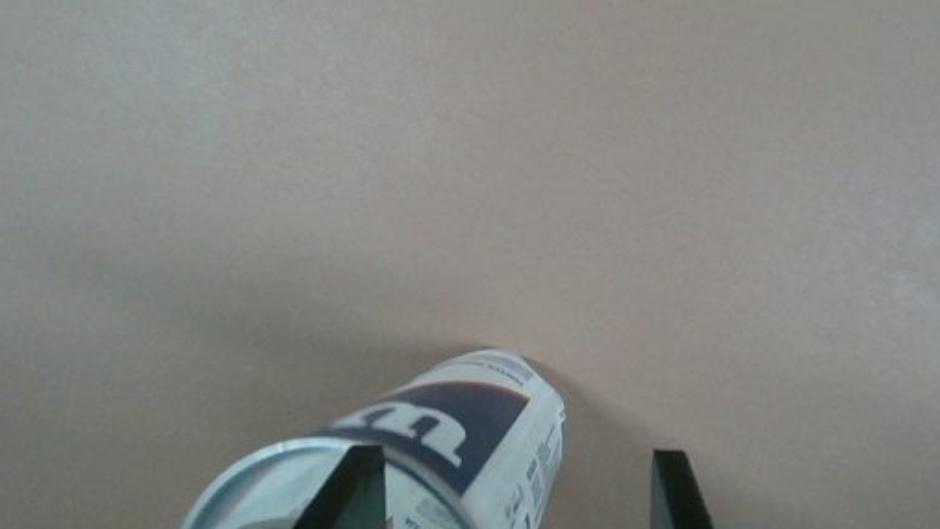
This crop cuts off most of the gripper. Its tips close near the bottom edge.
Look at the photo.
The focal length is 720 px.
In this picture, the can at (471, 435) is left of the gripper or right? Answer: Left.
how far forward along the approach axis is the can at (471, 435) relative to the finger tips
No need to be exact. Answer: About 4 cm.
